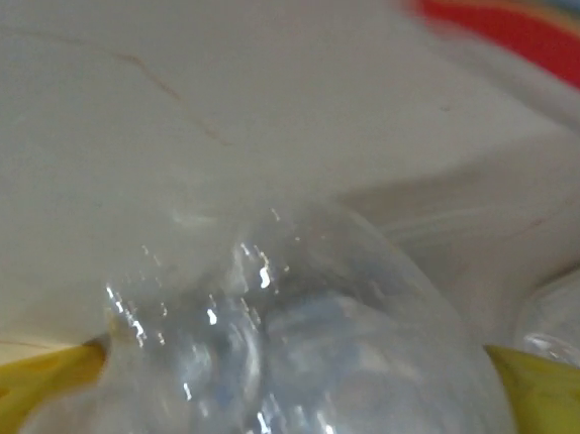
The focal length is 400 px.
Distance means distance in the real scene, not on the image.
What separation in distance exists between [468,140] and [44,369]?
0.095 meters

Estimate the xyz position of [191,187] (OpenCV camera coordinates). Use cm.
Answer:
(-1.7, -0.5, 6.8)

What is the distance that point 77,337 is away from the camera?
0.084 m

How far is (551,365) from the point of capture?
8.1 centimetres

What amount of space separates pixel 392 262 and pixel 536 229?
42 millimetres

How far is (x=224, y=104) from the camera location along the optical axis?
0.061 meters

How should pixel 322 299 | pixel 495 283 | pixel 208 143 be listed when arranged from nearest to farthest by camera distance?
pixel 208 143
pixel 322 299
pixel 495 283

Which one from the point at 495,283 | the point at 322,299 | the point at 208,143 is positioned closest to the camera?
the point at 208,143

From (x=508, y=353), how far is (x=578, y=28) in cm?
6.5

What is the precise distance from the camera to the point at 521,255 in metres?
0.109

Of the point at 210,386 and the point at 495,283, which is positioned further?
the point at 495,283

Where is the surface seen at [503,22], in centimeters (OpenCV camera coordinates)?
(3.5, -3.2, 6.5)

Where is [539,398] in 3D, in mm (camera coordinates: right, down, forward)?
(45, 33, 71)

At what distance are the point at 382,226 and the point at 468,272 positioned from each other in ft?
0.120

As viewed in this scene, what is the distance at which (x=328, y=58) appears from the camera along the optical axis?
0.061m

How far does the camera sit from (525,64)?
0.071 meters

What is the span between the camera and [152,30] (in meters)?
0.052

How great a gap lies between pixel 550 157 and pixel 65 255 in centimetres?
10.1

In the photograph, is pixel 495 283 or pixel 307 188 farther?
pixel 495 283

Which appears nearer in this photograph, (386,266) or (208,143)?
(208,143)

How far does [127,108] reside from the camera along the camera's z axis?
0.057m

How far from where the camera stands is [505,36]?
0.067m

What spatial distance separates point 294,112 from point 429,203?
3.9 centimetres
